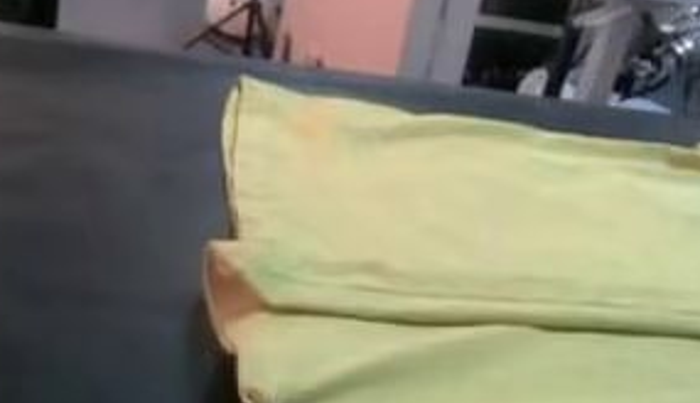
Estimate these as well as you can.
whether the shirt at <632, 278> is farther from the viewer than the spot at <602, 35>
Nope
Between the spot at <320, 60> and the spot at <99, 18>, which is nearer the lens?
The spot at <320, 60>
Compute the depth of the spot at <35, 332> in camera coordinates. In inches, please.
9.8 inches
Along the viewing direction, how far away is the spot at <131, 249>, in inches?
12.3 inches
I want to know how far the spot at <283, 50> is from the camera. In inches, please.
73.4 inches
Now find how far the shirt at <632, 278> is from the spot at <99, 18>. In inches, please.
145.7 inches
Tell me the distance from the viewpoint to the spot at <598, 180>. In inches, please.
19.3 inches
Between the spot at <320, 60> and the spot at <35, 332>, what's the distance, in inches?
55.4 inches
